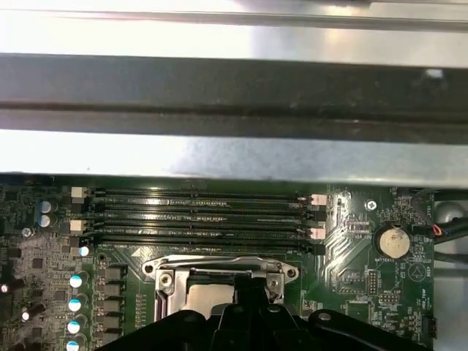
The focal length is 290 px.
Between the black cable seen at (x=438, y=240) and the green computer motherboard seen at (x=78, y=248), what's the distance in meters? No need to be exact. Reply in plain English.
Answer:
0.25m or so.
